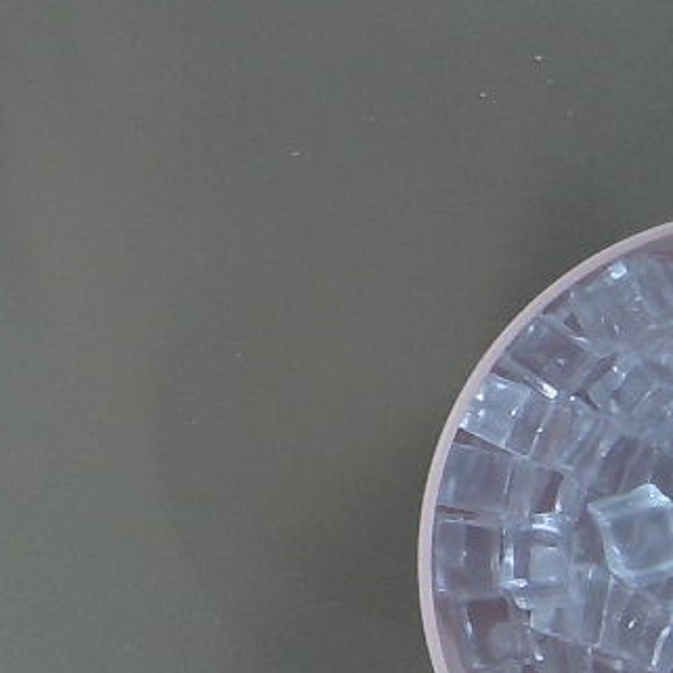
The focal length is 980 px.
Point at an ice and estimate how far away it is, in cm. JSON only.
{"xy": [646, 552], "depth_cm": 30.1}
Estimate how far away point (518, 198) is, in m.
0.37
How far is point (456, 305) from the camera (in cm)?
36.8
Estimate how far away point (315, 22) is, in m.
0.38
